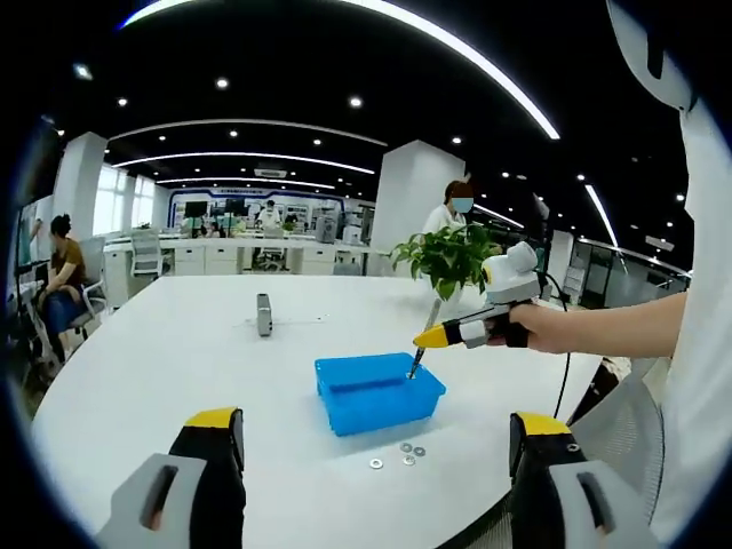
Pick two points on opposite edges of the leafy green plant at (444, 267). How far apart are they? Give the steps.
True size: about 22.1 cm
Endpoints: (437, 232), (451, 295)
Apparent size = sqrt((451 - 437)^2 + (295 - 232)^2) = 65 px
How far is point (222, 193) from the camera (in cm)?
450.8
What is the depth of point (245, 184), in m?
4.608
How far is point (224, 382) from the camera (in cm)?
31.3
